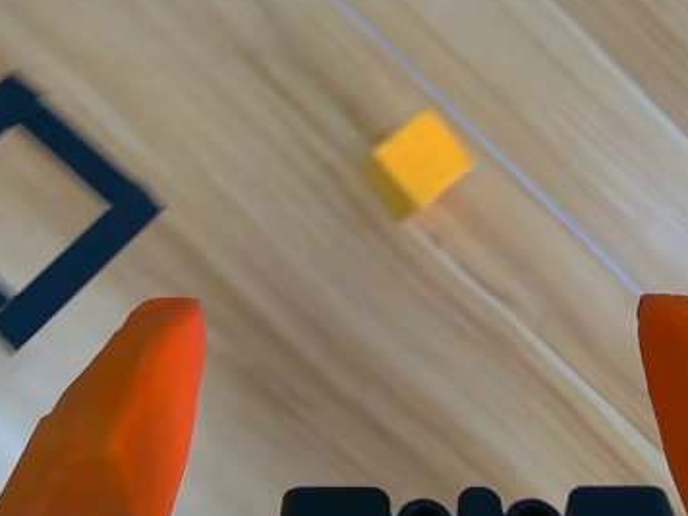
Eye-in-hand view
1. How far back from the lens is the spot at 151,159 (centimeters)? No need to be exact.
40 cm.
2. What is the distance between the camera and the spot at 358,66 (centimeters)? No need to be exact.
43 cm.
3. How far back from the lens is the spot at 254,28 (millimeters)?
424 mm.
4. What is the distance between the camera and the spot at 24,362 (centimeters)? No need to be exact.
38 cm.
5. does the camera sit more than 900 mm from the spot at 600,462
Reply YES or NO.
NO.
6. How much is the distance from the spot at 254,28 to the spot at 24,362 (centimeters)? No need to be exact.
21 cm.
